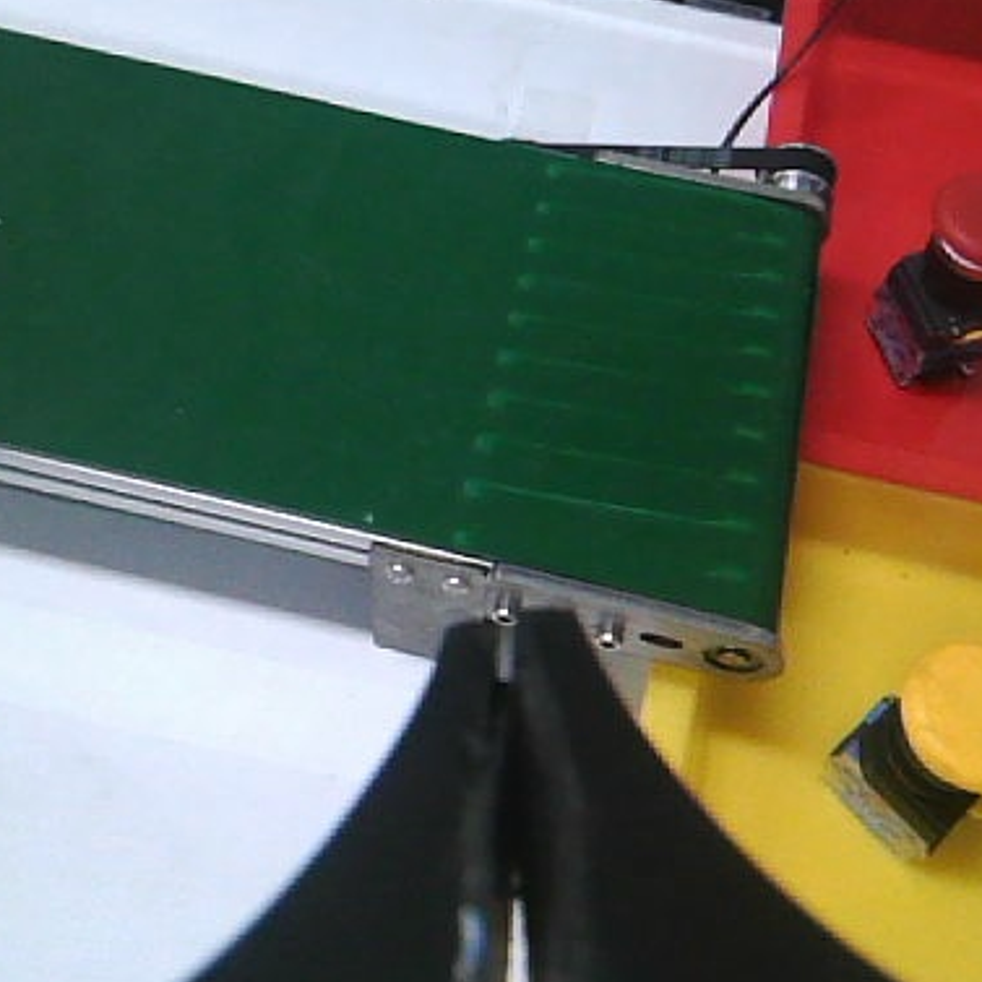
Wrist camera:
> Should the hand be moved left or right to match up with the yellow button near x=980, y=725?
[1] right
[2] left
[1]
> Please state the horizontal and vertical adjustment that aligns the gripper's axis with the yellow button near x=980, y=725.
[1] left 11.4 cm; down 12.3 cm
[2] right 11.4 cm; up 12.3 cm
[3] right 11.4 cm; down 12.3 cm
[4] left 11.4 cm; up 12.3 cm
[3]
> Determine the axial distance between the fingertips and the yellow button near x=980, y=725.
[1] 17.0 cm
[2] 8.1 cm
[1]
